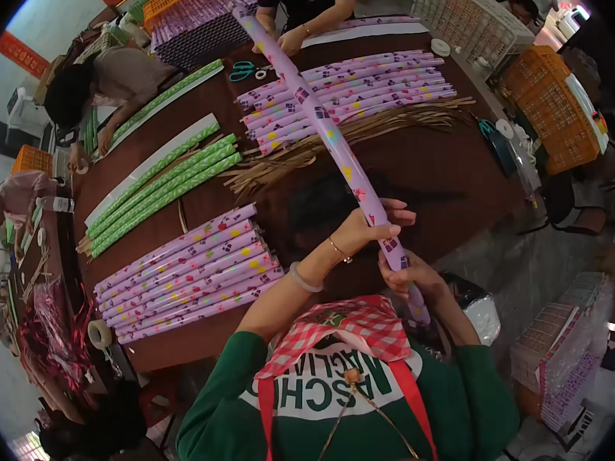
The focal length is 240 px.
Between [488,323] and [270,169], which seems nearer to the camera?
[270,169]

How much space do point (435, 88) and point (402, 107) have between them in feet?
0.612

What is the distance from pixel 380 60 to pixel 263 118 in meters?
0.438

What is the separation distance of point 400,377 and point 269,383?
5.80 inches

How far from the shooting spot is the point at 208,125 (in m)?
0.638

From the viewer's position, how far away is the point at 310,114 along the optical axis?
319 mm

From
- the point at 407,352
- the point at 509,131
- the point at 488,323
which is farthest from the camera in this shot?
the point at 488,323

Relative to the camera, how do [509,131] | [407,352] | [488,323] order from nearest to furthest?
[407,352] → [509,131] → [488,323]

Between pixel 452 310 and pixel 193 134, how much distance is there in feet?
2.698

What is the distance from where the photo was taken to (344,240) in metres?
0.356

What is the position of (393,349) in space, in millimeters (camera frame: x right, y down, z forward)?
(106, 145, 248)

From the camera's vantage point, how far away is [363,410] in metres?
0.181

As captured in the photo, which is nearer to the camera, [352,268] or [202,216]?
[202,216]

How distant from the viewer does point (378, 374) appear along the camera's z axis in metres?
0.229

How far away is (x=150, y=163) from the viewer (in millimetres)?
637

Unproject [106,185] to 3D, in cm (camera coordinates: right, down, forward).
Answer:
(-77.9, -18.1, 65.7)

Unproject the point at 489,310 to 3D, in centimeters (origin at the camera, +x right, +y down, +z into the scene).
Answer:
(80.3, 34.8, 76.3)

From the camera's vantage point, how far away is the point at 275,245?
24.18 inches

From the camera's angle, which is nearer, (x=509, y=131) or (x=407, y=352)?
(x=407, y=352)

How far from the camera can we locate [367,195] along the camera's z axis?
334 millimetres

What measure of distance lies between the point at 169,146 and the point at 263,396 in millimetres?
748

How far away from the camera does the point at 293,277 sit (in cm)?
37.8

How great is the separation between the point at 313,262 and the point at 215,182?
429mm
